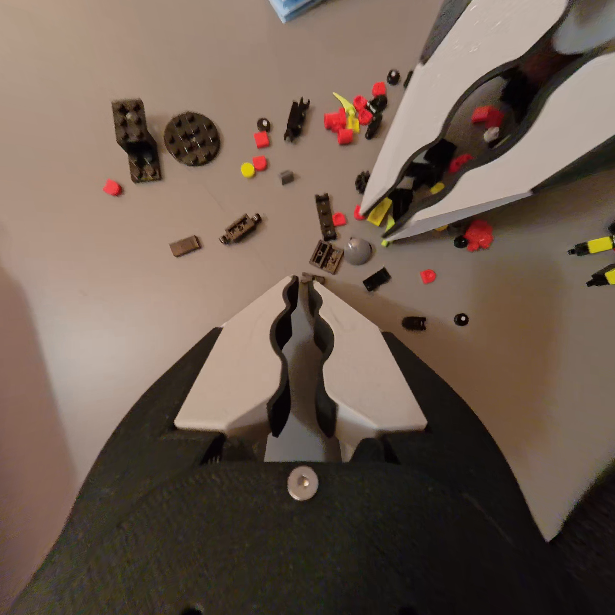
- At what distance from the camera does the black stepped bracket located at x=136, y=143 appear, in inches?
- I'd estimate 5.7 inches.
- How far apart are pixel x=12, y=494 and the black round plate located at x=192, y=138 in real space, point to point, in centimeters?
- Just about 22.7 centimeters.
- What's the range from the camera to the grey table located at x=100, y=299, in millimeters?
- 151 millimeters.
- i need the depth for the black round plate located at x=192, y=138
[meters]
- Somewhere near 0.156 meters.
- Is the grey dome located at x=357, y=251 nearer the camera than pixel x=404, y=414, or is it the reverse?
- Pixel x=404, y=414 is closer to the camera.
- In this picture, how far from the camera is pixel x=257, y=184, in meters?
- I'd say 0.160 meters.
